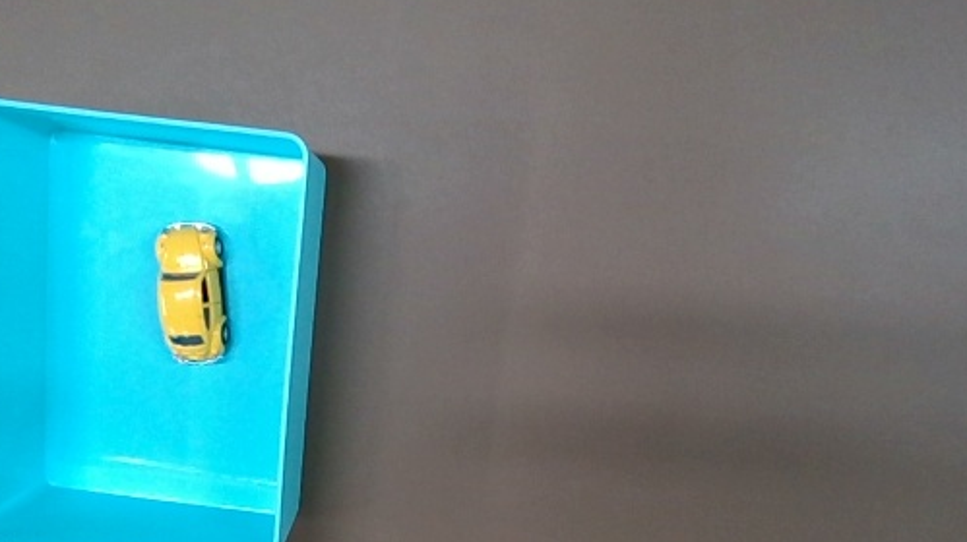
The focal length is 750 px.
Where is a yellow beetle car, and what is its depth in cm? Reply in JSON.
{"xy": [188, 248], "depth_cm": 57.8}
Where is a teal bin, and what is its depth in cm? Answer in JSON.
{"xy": [103, 451], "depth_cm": 63.7}
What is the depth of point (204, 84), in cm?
58.4
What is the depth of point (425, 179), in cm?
59.1
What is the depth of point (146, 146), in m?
0.593
